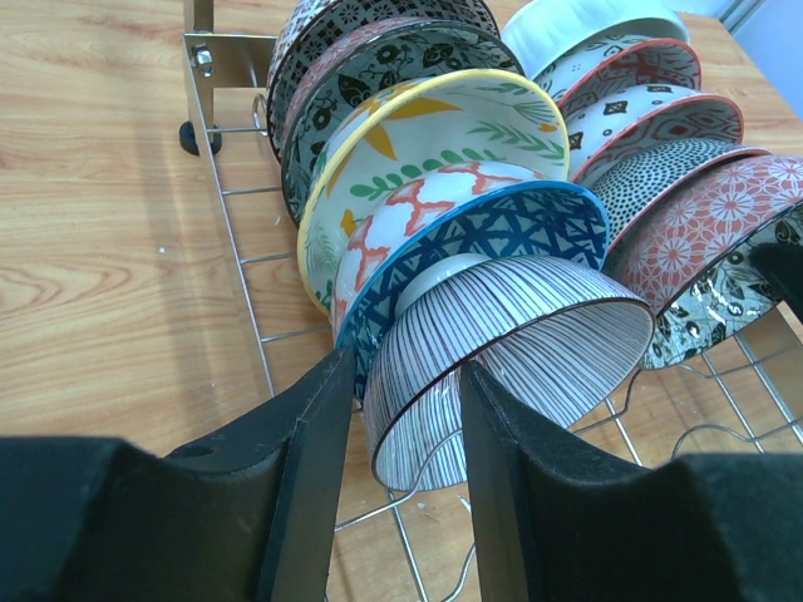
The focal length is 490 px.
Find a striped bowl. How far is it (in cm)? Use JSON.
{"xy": [558, 331], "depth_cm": 19.7}
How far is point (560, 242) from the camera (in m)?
0.205
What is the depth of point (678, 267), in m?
0.193
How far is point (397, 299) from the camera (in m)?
0.168
